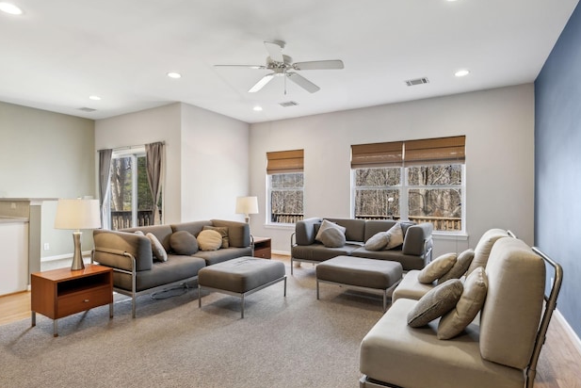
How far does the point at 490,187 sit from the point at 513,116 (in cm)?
111

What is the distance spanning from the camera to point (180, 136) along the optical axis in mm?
5753

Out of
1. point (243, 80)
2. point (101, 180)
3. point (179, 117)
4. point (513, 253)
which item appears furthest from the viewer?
point (101, 180)

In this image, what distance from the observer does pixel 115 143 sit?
6839 millimetres

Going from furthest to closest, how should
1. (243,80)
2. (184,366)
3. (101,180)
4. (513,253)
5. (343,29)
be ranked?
(101,180), (243,80), (343,29), (184,366), (513,253)

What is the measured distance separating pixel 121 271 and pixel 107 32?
2493mm

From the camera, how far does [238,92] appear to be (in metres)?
5.25

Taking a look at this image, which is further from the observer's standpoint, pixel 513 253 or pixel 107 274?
pixel 107 274

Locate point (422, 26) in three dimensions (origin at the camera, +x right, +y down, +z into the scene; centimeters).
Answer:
(129, -164, 322)

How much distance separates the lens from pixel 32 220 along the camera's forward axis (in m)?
4.56

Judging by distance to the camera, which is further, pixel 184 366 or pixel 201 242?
pixel 201 242

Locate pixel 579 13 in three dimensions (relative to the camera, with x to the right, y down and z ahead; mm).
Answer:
(2483, -1549, 2807)

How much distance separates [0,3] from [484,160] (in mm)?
6087

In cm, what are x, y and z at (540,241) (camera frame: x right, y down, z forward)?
(333, 63, 434)

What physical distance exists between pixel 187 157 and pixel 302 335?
394 cm

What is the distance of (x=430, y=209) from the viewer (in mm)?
5677

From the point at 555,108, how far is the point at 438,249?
8.70ft

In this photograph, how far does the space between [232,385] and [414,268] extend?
2.94 m

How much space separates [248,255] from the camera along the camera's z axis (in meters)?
5.10

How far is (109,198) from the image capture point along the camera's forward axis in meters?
7.10

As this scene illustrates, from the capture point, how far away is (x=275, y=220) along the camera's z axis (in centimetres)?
739

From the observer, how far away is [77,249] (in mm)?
3351

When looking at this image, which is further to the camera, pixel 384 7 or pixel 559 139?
pixel 559 139
